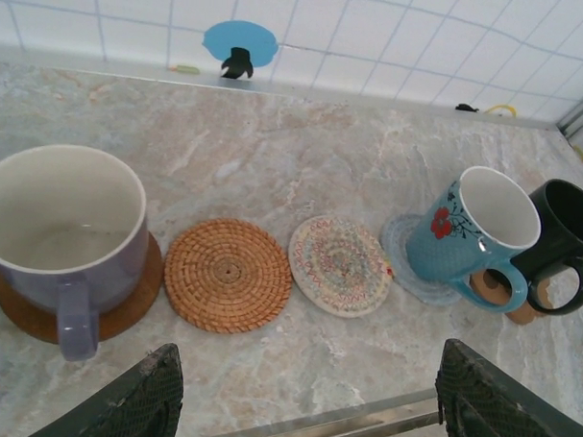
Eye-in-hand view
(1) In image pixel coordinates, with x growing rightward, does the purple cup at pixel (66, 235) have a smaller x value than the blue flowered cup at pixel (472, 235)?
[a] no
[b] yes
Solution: b
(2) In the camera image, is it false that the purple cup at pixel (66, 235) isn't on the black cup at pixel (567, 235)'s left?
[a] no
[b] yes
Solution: b
